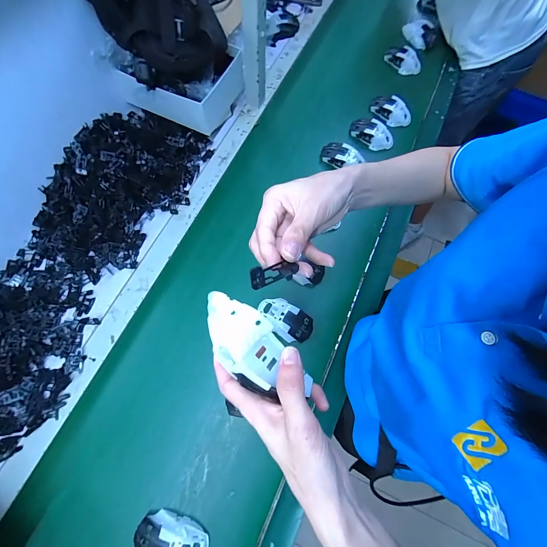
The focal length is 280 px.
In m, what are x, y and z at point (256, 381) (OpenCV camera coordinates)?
(-0.012, 0.078, 0.202)

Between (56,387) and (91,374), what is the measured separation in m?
0.059

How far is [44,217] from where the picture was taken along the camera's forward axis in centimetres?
61.2

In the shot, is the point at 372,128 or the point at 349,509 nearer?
the point at 349,509

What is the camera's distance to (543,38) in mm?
689

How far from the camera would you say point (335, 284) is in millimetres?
606

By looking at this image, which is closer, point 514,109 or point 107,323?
point 107,323

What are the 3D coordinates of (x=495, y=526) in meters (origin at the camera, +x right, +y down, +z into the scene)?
(0.137, 0.156, 0.174)

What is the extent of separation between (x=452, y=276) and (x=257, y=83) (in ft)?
2.188

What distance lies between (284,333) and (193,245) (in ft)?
0.952

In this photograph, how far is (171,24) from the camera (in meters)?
0.543

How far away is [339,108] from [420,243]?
883mm

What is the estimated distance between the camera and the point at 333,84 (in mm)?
883

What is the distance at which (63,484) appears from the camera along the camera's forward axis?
49.8 centimetres

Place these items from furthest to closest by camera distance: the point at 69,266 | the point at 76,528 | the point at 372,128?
the point at 372,128, the point at 69,266, the point at 76,528

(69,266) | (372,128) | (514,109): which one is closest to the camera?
(69,266)

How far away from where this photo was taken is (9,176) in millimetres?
572

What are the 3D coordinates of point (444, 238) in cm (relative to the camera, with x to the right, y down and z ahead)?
(86.7, -17.9, 142.9)

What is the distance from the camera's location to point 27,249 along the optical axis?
610 millimetres

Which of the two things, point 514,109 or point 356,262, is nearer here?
point 356,262

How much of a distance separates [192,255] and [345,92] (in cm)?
69.8

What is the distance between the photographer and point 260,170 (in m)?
0.752

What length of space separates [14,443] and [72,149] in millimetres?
572
